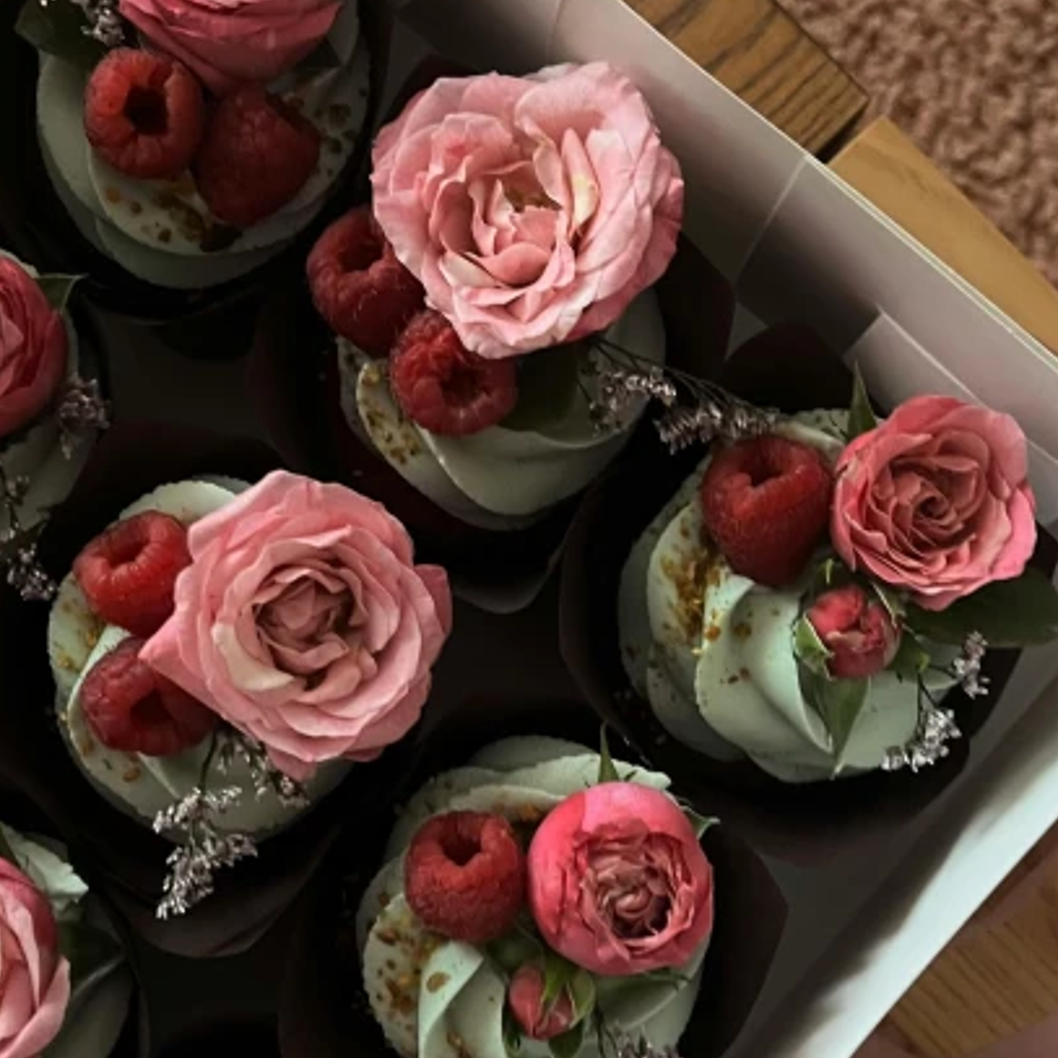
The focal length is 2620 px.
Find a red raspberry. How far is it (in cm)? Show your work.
Position in the image: (768, 505)
Edges: (762, 438), (773, 583)
Size in the image = √((773 - 762)² + (583 - 438)²) = 145 px
Real size ≈ 2.6 cm
Distance from the camera = focal length × real size / size in the image = 2620 × 2.6 / 145 = 47.0 cm
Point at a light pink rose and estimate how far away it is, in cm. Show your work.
Position in the image: (305, 622)
Edges: (209, 516), (404, 734)
Size in the image = √((404 - 209)² + (734 - 516)²) = 292 px
Real size ≈ 4.8 cm
Distance from the camera = focal length × real size / size in the image = 2620 × 4.8 / 292 = 43.1 cm
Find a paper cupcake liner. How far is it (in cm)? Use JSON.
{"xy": [9, 68], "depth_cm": 49.6}
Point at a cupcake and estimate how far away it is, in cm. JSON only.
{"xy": [198, 50], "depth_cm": 46.1}
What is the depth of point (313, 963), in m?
0.489
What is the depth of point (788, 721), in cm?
48.1
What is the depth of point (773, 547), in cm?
46.5
